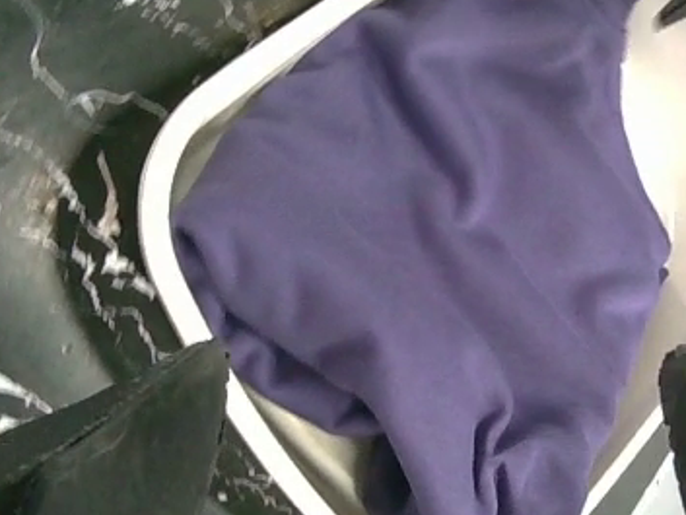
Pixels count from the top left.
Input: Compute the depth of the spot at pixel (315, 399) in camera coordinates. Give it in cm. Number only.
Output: 30.7
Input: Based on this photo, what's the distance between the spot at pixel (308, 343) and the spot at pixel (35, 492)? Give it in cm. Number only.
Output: 20.0
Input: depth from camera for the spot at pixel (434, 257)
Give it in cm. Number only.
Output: 36.6
